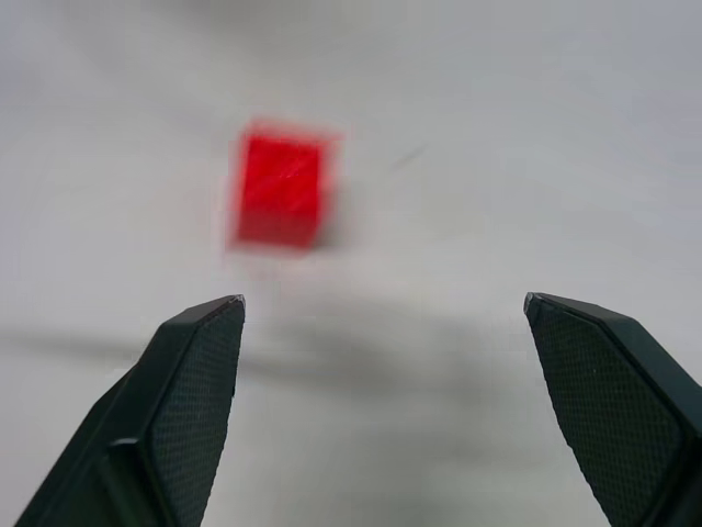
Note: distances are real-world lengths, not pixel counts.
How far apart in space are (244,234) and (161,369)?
0.091 m

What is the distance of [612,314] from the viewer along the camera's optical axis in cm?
7.8

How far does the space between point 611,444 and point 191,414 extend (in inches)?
2.69

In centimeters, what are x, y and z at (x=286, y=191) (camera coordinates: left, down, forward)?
(1.9, -2.3, 14.0)

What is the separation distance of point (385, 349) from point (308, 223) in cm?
4.9

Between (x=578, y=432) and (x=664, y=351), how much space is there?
0.071 feet

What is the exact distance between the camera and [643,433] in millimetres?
64

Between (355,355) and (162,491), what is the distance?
3.39 inches

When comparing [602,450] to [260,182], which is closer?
[602,450]

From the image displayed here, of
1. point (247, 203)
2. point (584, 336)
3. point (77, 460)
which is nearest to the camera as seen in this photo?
point (77, 460)

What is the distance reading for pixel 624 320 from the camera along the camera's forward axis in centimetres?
7.5

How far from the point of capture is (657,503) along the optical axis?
0.201 feet

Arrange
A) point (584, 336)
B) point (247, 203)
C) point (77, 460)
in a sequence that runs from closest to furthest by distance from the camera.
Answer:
1. point (77, 460)
2. point (584, 336)
3. point (247, 203)

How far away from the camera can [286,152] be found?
0.143m

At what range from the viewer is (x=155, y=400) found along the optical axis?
6.1cm

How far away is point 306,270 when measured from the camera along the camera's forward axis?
0.516ft

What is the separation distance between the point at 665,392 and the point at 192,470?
0.072m

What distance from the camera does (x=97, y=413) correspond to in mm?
60

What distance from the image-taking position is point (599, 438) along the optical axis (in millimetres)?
73

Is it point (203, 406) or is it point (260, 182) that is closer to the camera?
point (203, 406)

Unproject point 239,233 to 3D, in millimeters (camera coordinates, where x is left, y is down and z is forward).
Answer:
(37, -10, 152)

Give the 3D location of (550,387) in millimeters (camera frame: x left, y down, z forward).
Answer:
(-43, 26, 90)

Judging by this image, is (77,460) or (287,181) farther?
(287,181)
